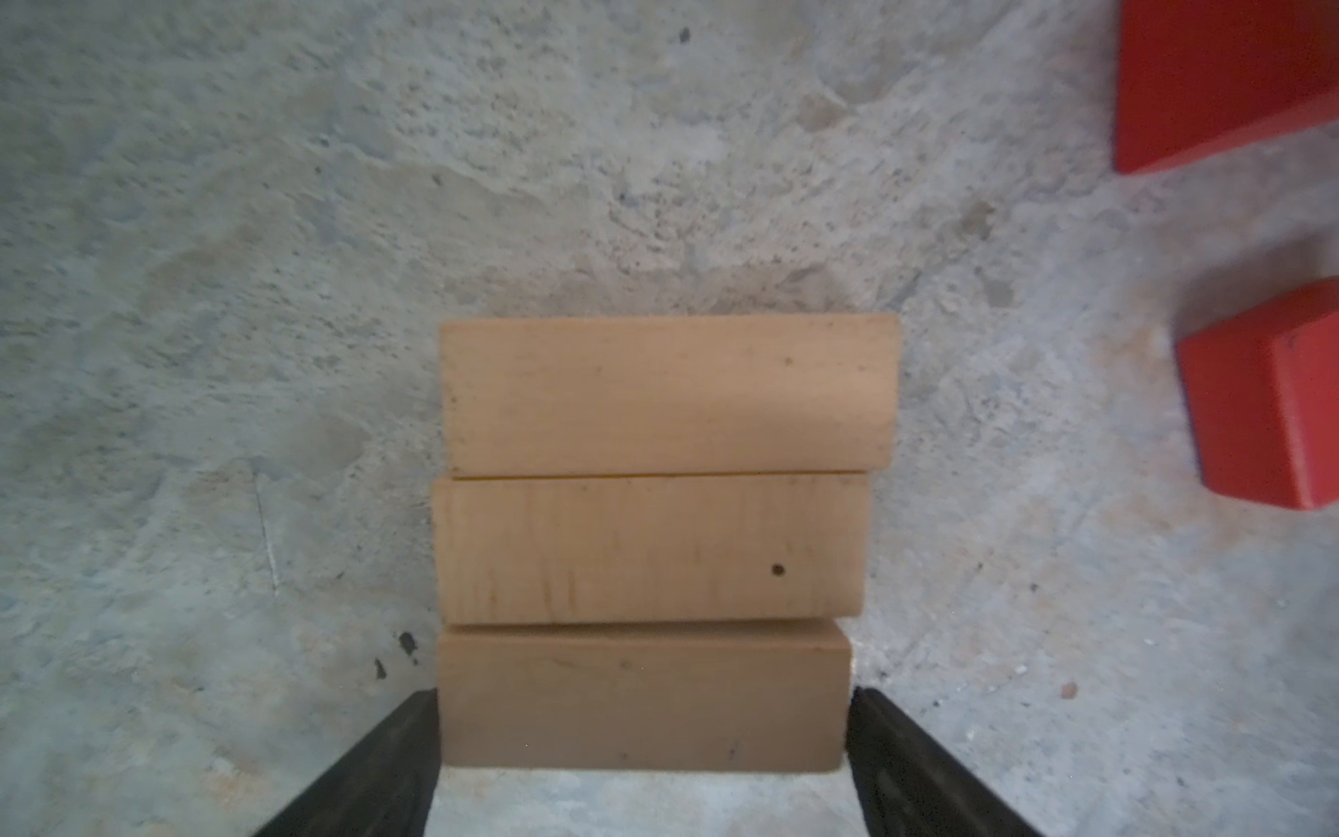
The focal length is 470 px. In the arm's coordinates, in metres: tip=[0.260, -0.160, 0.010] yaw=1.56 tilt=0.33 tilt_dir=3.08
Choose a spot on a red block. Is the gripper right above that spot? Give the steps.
Red block: pixel (1197, 59)
Going straight down, the gripper lands at: (647, 714)
Gap right in the picture ≈ 0.084 m
Gap up in the picture ≈ 0.107 m
Picture right, in the arm's axes = (cos(yaw), sin(yaw)) = (cos(1.56), sin(1.56)) = (0.011, 1.000)
Picture up, in the arm's axes = (-sin(yaw), cos(yaw)) = (-1.000, 0.011)
Move = gap right × picture right + gap up × picture up = 0.084 × (0.011, 1.000) + 0.107 × (-1.000, 0.011) = (-0.106, 0.085) m
Goal = tip + move = (0.260, -0.160) + (-0.106, 0.085) = (0.154, -0.075) m
Length of the move = √((-0.106)² + 0.085²) = 0.136 m
Lined up (within 0.02 m)? 0.136 ≥ 0.02, so no
